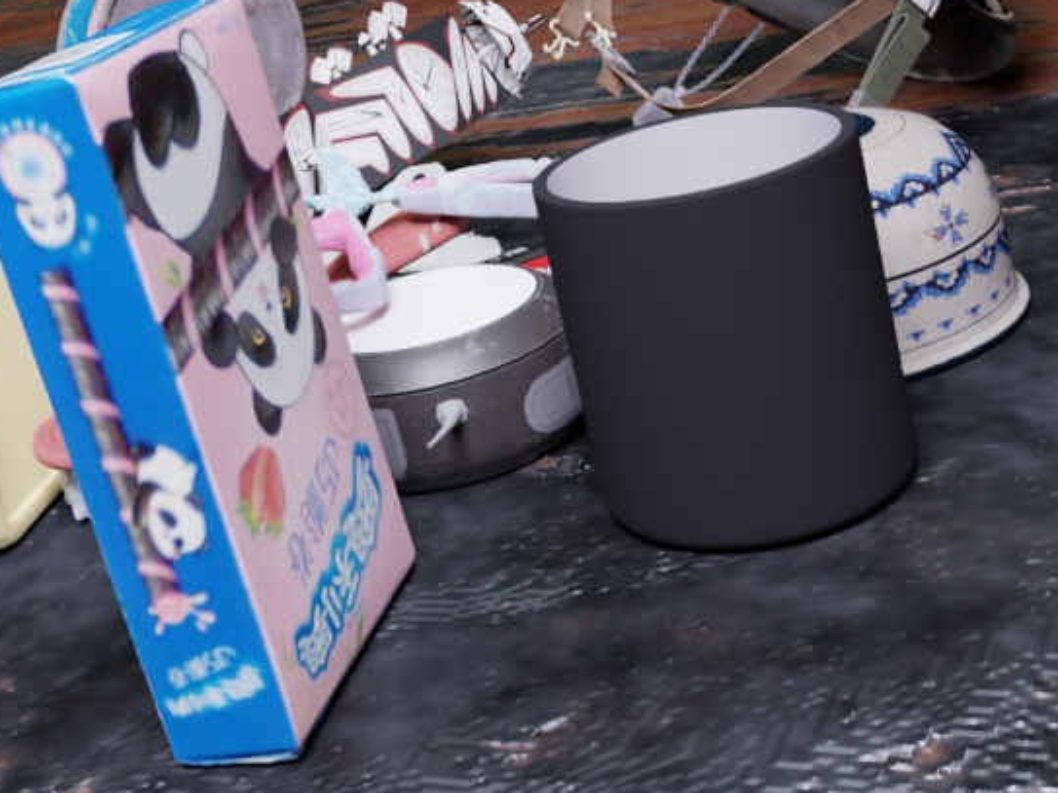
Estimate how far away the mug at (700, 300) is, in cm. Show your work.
Edge pixels: (686, 117), (768, 546)
Physical span ≈ 11.2 cm
Span in pixels = sqrt((768 - 686)^2 + (546 - 117)^2) = 437 px
Focal length ≈ 1790 px
Distance from the camera = focal length * physical span / span in pixels = 1790 * 11.2 / 437 = 45.9 cm
